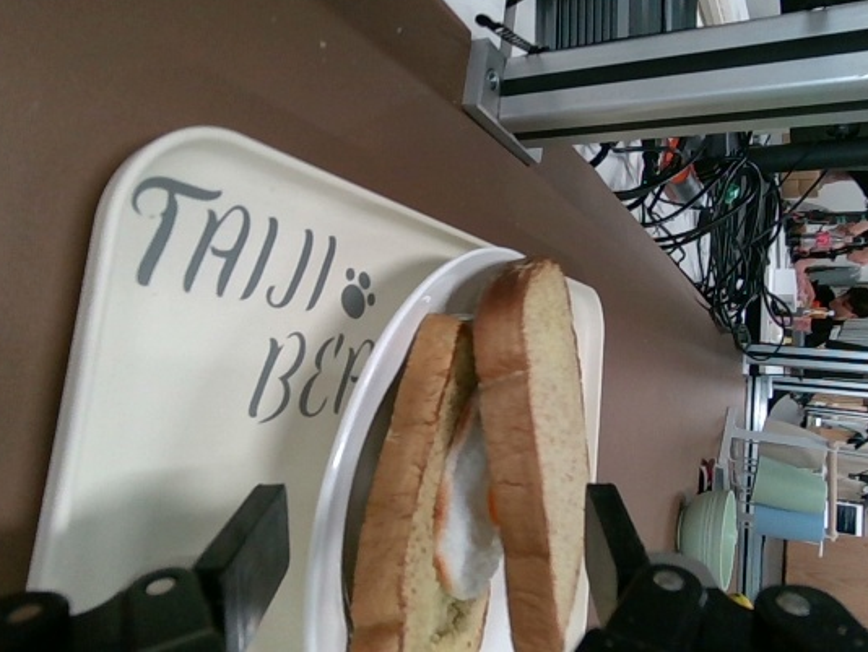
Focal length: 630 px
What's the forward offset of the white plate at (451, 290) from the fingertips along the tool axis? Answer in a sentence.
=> In the gripper's forward direction, the gap from the tips to the white plate at (451, 290) measures 0.093 metres.
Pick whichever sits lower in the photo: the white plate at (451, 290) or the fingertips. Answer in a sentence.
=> In the photo, the fingertips appear lower than the white plate at (451, 290).
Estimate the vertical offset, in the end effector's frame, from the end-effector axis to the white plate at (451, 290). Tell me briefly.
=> It's 0.046 metres up.
